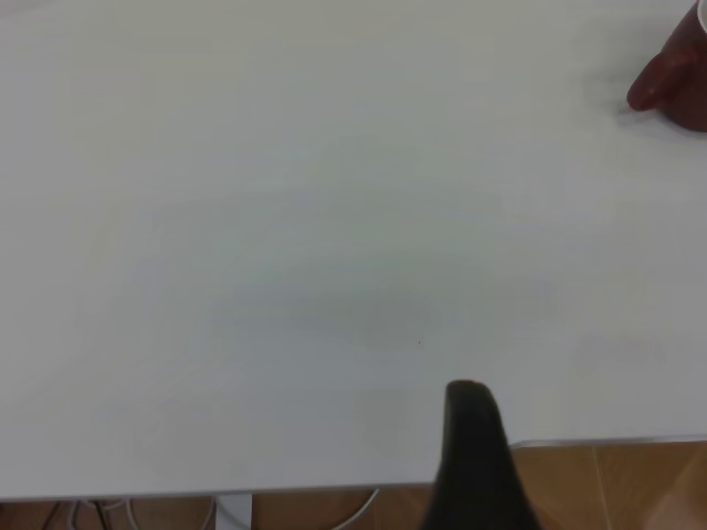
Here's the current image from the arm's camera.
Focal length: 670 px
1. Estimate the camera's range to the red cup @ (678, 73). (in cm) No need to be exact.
51 centimeters
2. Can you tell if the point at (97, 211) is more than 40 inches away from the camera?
no
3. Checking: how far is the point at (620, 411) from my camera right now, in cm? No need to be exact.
45 centimeters
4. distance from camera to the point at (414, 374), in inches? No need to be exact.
18 inches
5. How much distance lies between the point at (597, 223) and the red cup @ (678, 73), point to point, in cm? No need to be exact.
13 centimeters
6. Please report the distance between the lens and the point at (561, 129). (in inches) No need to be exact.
22 inches
